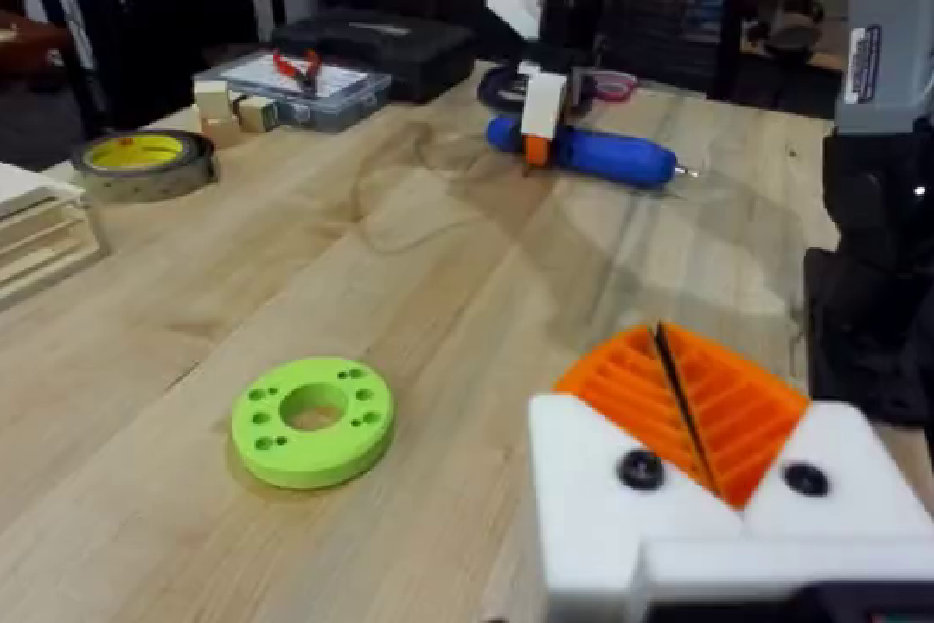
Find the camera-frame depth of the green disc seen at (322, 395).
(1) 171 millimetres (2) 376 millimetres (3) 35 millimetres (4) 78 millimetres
(2)
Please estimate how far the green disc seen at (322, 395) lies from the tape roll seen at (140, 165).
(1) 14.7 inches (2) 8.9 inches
(1)
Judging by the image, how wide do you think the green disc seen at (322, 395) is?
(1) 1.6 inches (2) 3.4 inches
(2)
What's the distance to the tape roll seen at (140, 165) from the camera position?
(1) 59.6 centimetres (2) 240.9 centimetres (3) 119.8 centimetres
(1)
